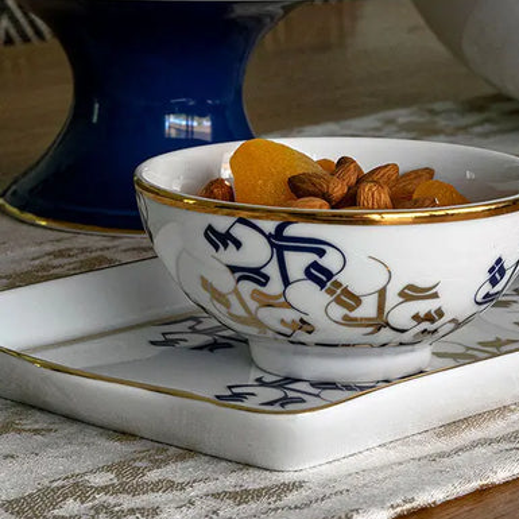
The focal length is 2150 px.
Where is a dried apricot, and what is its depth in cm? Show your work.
Location: (267, 171)
Opposite edges: (232, 175), (318, 165)
Span in pixels = √((318 - 232)² + (175 - 165)²) = 87 px
True span ≈ 2.8 cm
Distance from the camera = focal length · true span / span in pixels = 2150 · 2.8 / 87 = 69.2 cm
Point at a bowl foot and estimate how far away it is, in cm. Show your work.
Location: (340, 360)
Opposite edges: (252, 357), (428, 363)
Span in pixels = √((428 - 252)² + (363 - 357)²) = 176 px
True span ≈ 5.4 cm
Distance from the camera = focal length · true span / span in pixels = 2150 · 5.4 / 176 = 66.0 cm
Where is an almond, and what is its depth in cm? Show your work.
Location: (317, 186)
Opposite edges: (287, 182), (345, 190)
Span in pixels = √((345 - 287)² + (190 - 182)²) = 59 px
True span ≈ 1.8 cm
Distance from the camera = focal length · true span / span in pixels = 2150 · 1.8 / 59 = 65.6 cm
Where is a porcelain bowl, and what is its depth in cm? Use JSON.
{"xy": [345, 255], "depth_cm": 63.2}
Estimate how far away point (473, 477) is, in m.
0.61
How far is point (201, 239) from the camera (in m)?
0.65
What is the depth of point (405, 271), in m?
0.64
